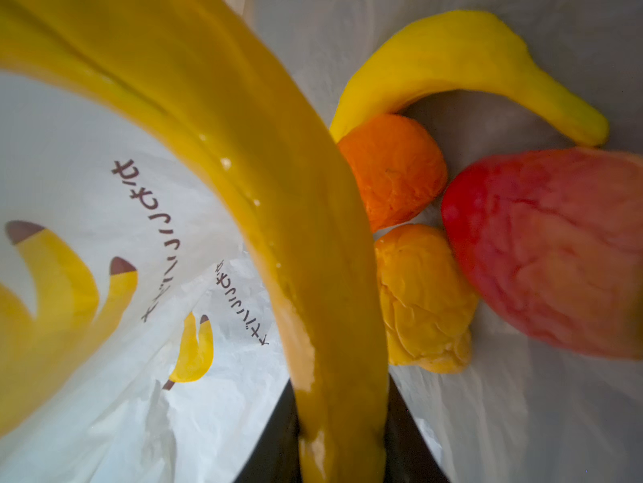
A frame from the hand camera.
* **the banana near <463, 63> depth beyond point <624, 205>:** 1.3 in
* **depth to the strawberry near <559, 250>:** 2.6 in
* **front-most of point <612, 106>, point <391, 158>:** point <612, 106>
* **distance camera to point <387, 431>:** 2.8 in
